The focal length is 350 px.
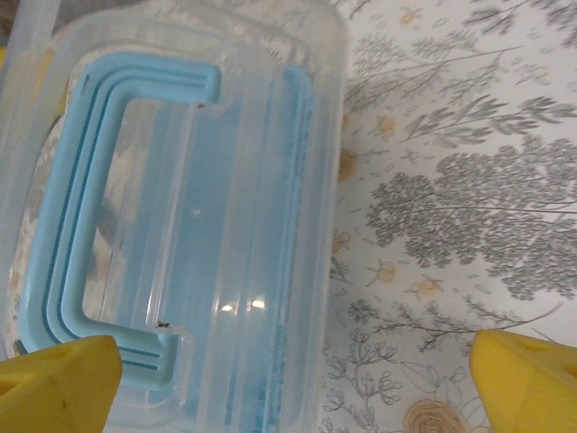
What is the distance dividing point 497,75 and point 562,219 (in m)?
0.113

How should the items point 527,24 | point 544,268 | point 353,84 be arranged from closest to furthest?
point 544,268, point 527,24, point 353,84

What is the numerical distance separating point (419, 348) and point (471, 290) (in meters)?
0.052

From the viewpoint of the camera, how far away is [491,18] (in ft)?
0.868

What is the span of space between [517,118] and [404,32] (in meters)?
0.121

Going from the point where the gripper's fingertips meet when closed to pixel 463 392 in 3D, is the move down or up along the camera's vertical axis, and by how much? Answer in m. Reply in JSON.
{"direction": "down", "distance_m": 0.075}

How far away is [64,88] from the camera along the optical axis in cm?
19.2

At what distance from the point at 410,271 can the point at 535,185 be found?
3.87 inches

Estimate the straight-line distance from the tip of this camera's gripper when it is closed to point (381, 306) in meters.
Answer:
0.176

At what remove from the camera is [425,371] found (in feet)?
0.760

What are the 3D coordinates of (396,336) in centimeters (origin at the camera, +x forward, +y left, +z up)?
(24.5, -7.4, -8.4)

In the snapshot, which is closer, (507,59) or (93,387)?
(93,387)

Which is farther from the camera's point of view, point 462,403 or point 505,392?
point 462,403

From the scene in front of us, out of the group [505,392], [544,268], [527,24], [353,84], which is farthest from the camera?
[353,84]

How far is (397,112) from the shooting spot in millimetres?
284

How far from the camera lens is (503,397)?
0.266 feet

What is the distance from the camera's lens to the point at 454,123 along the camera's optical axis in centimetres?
26.0

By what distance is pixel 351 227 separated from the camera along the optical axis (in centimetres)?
28.0

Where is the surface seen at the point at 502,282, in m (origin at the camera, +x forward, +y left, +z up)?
(0.223, -0.135, -0.043)

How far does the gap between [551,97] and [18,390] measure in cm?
30.3

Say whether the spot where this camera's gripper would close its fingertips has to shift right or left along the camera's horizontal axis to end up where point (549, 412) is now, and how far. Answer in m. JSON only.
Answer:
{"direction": "right", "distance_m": 0.049}

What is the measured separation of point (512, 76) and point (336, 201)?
0.155 meters

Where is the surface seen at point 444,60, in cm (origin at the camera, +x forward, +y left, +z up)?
(27.5, -12.1, 12.2)

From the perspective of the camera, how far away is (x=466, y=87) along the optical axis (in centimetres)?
26.2

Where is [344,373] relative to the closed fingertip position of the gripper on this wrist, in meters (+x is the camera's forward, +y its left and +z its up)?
(0.163, -0.038, -0.079)

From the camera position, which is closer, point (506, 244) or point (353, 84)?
point (506, 244)

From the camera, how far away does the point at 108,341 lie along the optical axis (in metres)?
0.089
